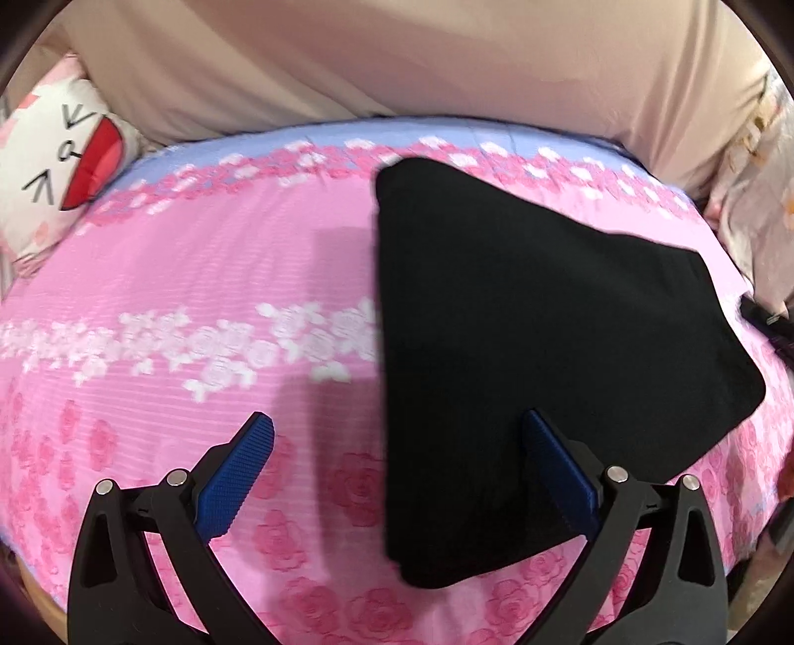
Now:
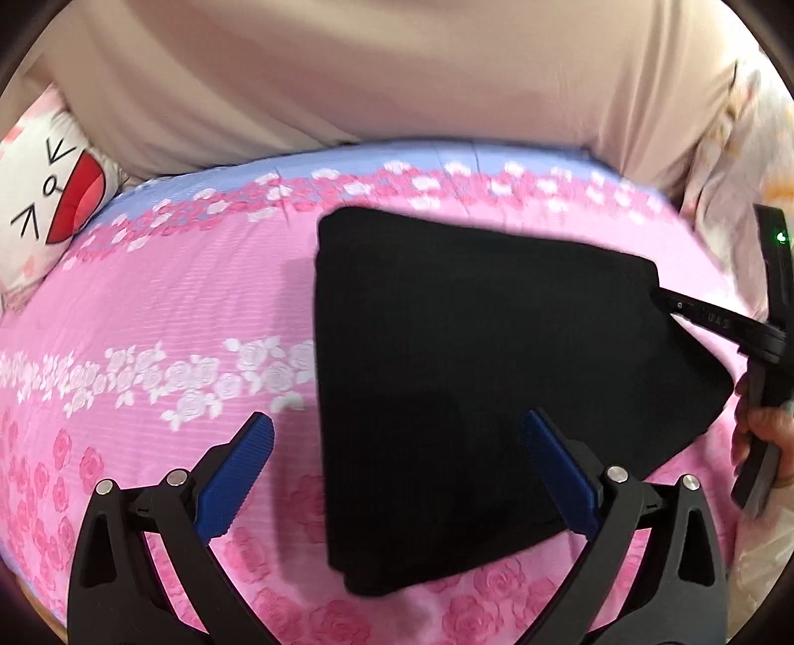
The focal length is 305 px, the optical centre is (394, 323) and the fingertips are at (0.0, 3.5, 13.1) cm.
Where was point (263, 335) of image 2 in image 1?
[299, 300]
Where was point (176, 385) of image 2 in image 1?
[201, 352]
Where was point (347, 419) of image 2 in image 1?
[409, 391]
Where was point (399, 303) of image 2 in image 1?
[460, 271]
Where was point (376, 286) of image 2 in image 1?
[435, 251]
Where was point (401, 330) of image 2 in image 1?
[463, 298]
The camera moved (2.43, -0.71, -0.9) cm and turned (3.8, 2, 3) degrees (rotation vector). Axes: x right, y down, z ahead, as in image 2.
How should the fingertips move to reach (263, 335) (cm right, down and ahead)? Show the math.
Same point in image 1: (299, 300)
Lens distortion: too large to triangulate
Depth by eye ~ 20.5 cm
Right of the camera ~ -9.4 cm
Down from the camera ~ 0.9 cm
From the fingertips = (right, down, depth) - fingertips = (-9.4, 0.9, 20.5) - (0.0, 3.5, 13.1) = (-9.4, -2.6, 7.4) cm
Is that point where the fingertips would close? no
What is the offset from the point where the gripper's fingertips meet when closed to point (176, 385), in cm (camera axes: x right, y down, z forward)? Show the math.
Same point in image 1: (201, 352)
Lens distortion: too large to triangulate
Depth by eye ~ 17.4 cm
Right of the camera ~ -15.6 cm
Down from the camera ~ 4.5 cm
From the fingertips = (right, down, depth) - fingertips = (-15.6, 4.5, 17.4) - (0.0, 3.5, 13.1) = (-15.6, 1.0, 4.3) cm
Is that point where the fingertips would close? no
